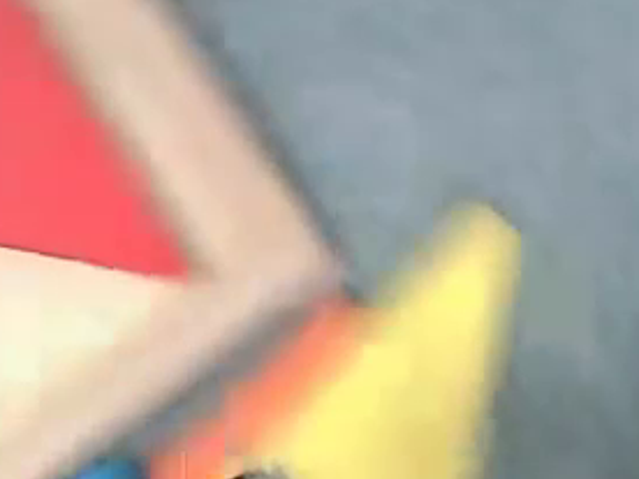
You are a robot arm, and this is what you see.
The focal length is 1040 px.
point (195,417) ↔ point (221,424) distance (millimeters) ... 5
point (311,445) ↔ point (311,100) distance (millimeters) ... 64
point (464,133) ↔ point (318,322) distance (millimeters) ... 46
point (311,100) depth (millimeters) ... 194
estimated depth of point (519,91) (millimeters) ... 200
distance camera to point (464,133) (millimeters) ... 199
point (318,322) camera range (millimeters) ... 191
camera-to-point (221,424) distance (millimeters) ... 190
